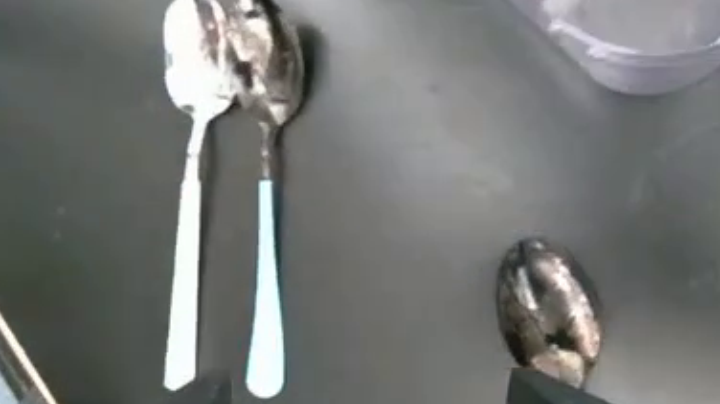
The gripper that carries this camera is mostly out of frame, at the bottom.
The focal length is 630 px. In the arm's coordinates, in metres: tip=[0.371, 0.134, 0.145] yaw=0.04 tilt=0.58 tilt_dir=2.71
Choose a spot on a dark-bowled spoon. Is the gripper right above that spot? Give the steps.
Dark-bowled spoon: pixel (550, 313)
Where the gripper would land: (543, 310)
Error right in the picture ~ 0.002 m
Error up in the picture ~ -0.001 m
Picture right, in the arm's axes = (cos(yaw), sin(yaw)) = (cos(0.04), sin(0.04)) = (0.999, 0.040)
Picture up, in the arm's axes = (-sin(yaw), cos(yaw)) = (-0.040, 0.999)
Move = error right * picture right + error up * picture up = 0.002 * (0.999, 0.040) + (-0.001) * (-0.040, 0.999) = (0.002, -0.001) m
Target = tip + move = (0.371, 0.134) + (0.002, -0.001) = (0.373, 0.133) m
Distance to move = sqrt(0.002**2 + (-0.001)**2) = 0.002 m
Lined up (within 0.02 m)? 0.002 < 0.02, so yes
